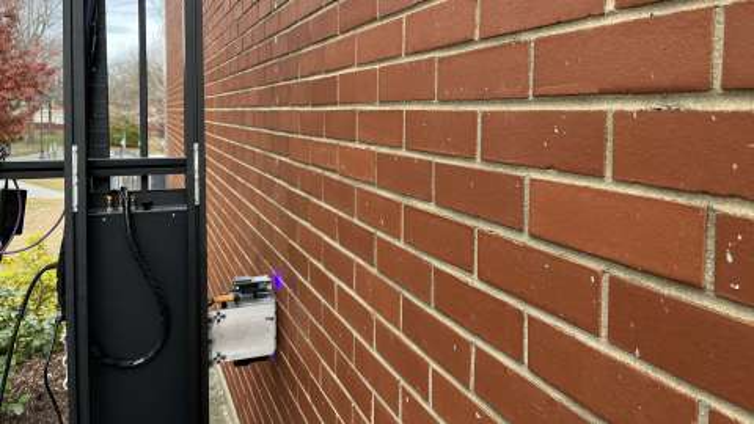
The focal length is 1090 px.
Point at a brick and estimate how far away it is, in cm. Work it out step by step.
Position in the image: (622, 228)
Endpoints: (531, 203), (702, 250)
Size in pixels = √((702 − 531)² + (250 − 203)²) = 177 px
Actual size ≈ 13.5 cm
Distance = focal length × actual size / size in pixels = 1090 × 13.5 / 177 = 83.1 cm
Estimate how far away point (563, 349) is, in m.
0.871
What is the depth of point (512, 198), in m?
0.913
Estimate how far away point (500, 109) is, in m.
0.923
